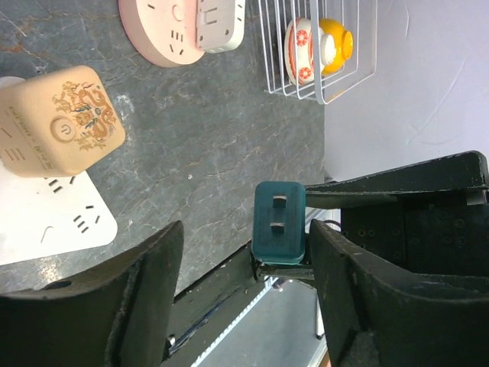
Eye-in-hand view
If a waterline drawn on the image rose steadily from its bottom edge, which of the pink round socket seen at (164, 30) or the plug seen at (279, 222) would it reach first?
the plug
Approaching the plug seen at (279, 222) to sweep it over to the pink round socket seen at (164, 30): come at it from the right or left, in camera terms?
right
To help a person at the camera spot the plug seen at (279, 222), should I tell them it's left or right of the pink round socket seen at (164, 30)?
right
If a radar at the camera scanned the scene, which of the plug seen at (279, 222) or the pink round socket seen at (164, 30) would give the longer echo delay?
the pink round socket
